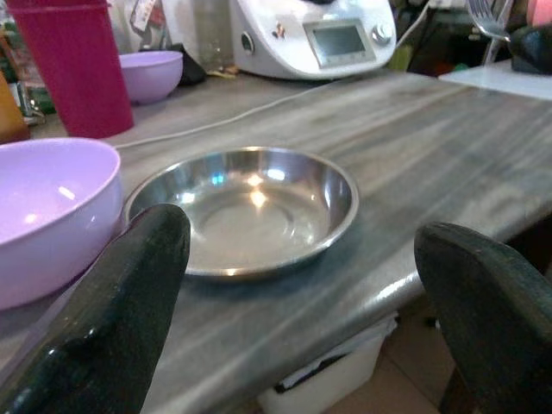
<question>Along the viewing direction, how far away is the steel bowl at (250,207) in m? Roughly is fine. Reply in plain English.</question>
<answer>From the viewpoint of this photo, the steel bowl at (250,207) is 0.28 m away.</answer>
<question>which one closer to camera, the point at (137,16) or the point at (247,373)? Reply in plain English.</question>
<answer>Of the point at (247,373) and the point at (137,16), the one nearer the lens is the point at (247,373).</answer>
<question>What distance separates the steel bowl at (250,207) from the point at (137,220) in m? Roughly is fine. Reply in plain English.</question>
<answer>The real-world distance between the steel bowl at (250,207) and the point at (137,220) is approximately 0.19 m.</answer>
